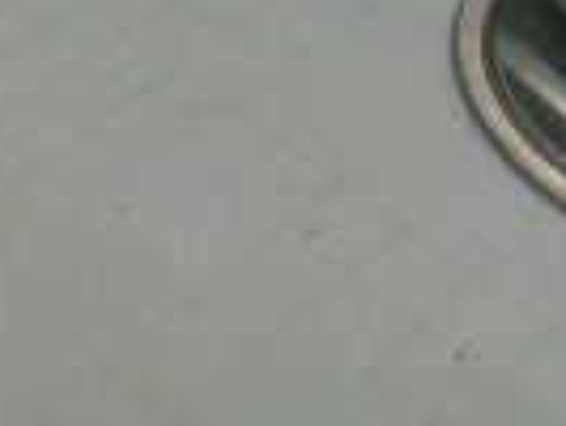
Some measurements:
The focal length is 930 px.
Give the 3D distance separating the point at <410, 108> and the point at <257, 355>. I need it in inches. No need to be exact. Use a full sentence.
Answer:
The segment joining the point at <410, 108> and the point at <257, 355> has a length of 3 in.
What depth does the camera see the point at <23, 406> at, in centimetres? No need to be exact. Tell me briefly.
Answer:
The point at <23, 406> is at a depth of 18 cm.
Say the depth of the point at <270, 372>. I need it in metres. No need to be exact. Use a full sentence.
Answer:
In this image, the depth of the point at <270, 372> is roughly 0.19 m.
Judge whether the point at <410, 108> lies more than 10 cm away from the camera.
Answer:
yep
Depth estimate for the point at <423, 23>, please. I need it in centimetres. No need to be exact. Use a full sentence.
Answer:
The point at <423, 23> has a depth from the camera of 26 cm.
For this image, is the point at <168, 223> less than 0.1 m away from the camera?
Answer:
nope
